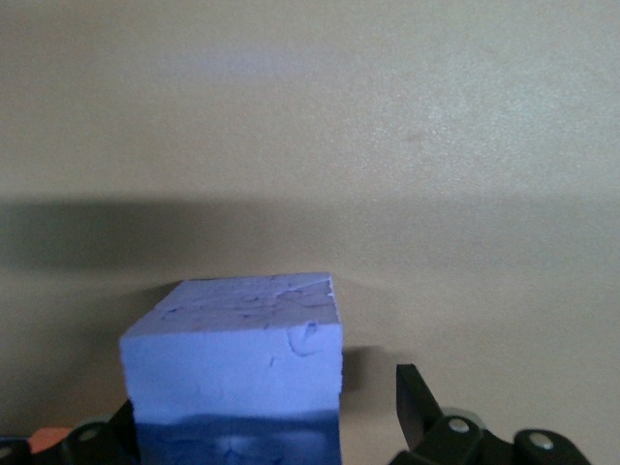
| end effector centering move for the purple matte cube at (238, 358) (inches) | left: 0.4 / up: 1.3 |
